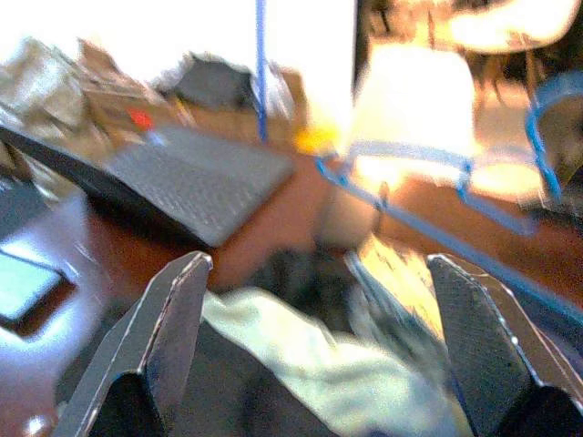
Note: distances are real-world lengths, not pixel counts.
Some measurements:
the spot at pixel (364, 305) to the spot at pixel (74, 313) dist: 342 millimeters.
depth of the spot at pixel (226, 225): 500 millimeters.
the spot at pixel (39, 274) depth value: 481 millimeters.
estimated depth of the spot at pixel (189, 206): 538 millimeters.
